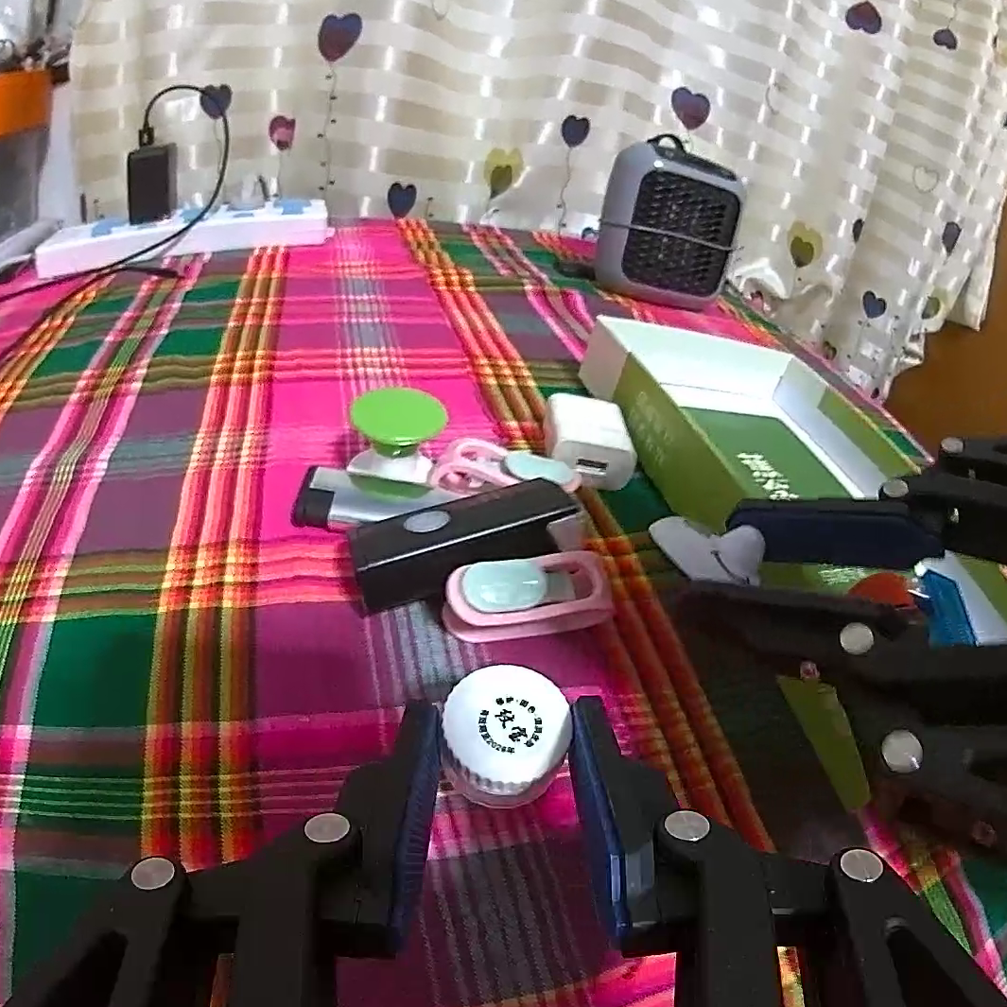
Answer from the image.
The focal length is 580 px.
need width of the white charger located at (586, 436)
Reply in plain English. Close to 35 millimetres.
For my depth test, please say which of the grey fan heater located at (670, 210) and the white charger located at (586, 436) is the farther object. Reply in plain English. I'd go with the grey fan heater.
